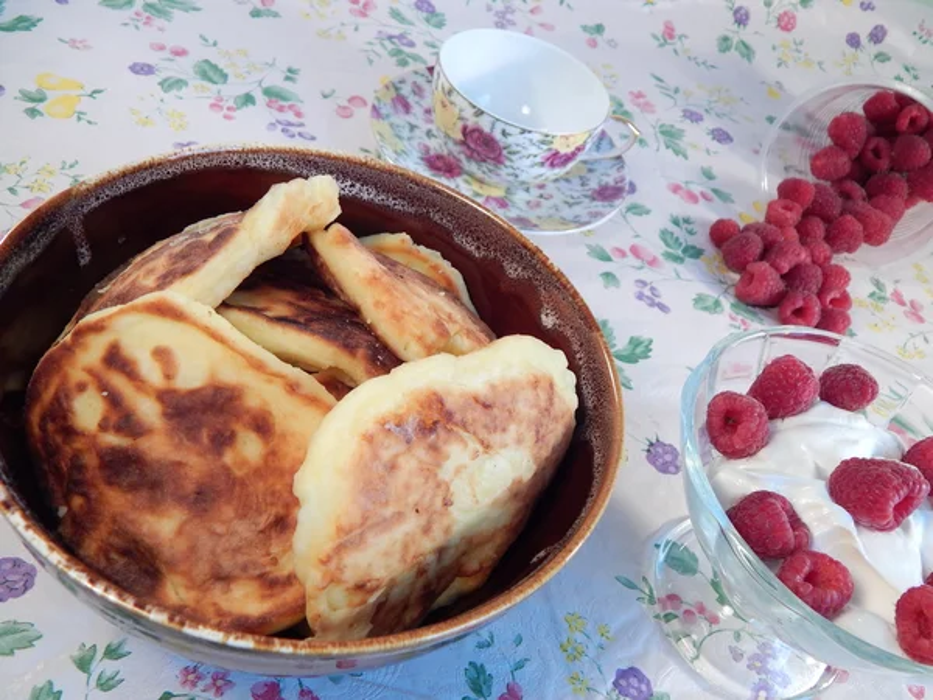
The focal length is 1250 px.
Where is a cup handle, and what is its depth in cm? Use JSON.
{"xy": [616, 148], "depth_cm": 59.6}
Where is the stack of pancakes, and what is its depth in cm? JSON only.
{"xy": [293, 423], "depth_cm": 34.5}
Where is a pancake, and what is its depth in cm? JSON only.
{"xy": [176, 458], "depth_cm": 33.5}
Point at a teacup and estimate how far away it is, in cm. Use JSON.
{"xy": [520, 106], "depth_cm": 59.0}
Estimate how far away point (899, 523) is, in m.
0.397
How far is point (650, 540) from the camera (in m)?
0.433
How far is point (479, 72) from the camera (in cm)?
58.0
